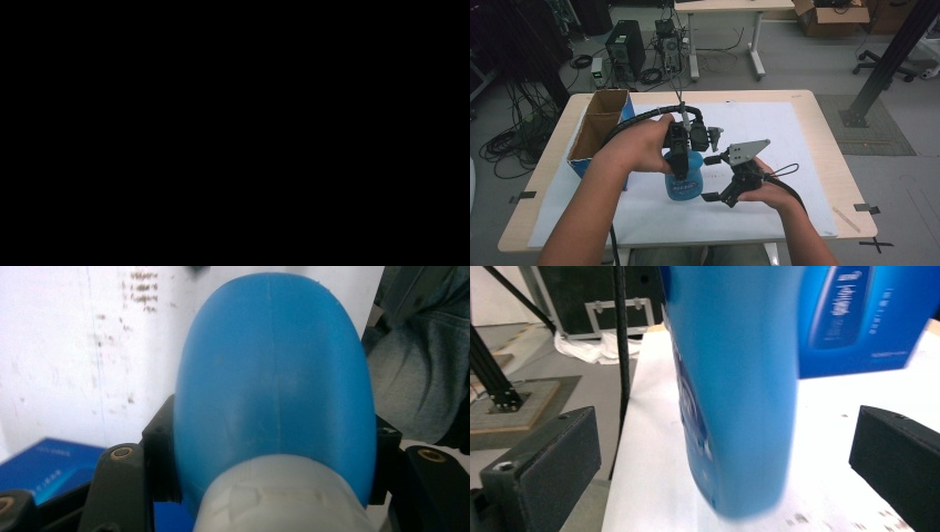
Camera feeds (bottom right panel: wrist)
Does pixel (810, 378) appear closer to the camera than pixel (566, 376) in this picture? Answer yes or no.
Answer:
yes
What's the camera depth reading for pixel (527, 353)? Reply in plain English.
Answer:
The distance from the camera to pixel (527, 353) is 207.4 centimetres.
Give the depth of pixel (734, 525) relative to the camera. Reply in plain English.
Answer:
The photo places pixel (734, 525) at a depth of 20.8 centimetres.
